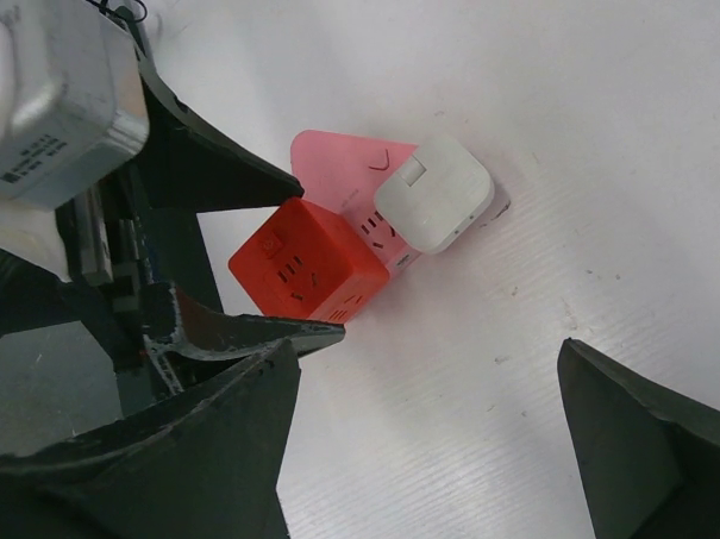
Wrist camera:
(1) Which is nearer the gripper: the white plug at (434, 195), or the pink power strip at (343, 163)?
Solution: the white plug
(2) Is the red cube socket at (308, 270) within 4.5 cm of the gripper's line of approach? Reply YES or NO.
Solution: NO
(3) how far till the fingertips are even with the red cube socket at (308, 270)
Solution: ~10.2 cm
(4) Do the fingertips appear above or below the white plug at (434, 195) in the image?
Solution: below
